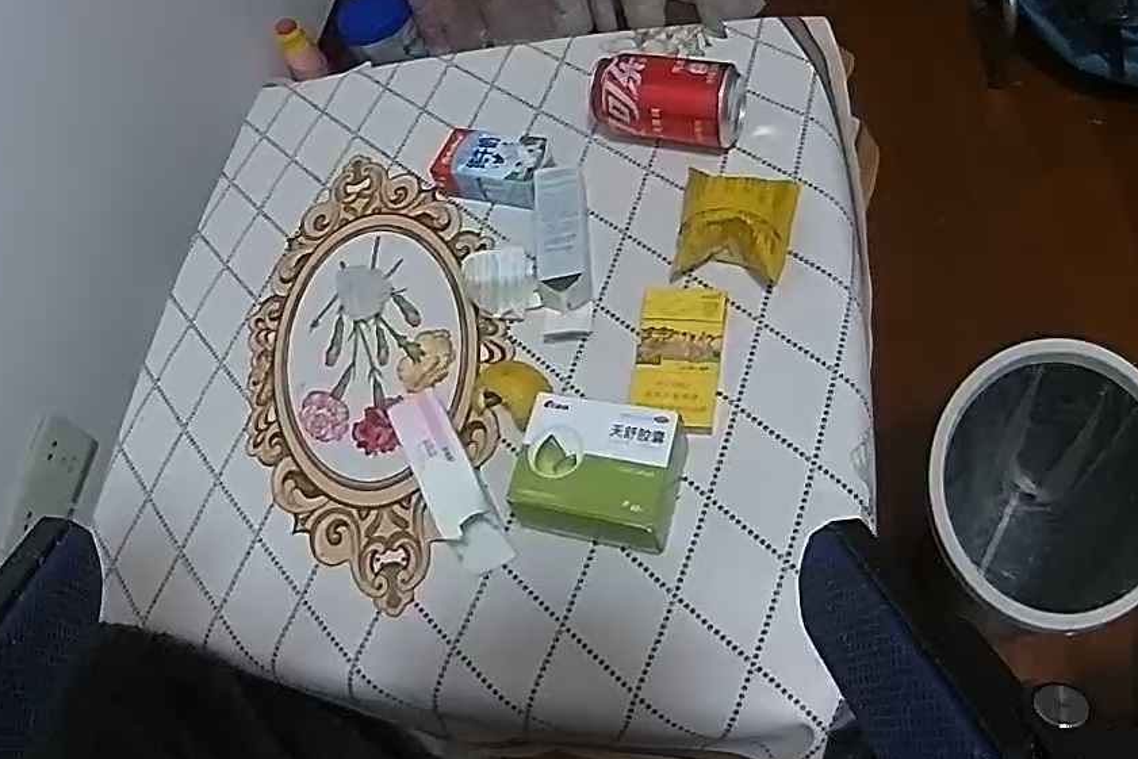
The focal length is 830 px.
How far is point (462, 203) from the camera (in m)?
0.667
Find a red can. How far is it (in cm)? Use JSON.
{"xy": [686, 102], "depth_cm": 57.4}
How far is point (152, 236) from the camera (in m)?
1.092
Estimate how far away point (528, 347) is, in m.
0.571
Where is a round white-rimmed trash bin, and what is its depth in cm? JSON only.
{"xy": [1062, 475], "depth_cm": 65.1}
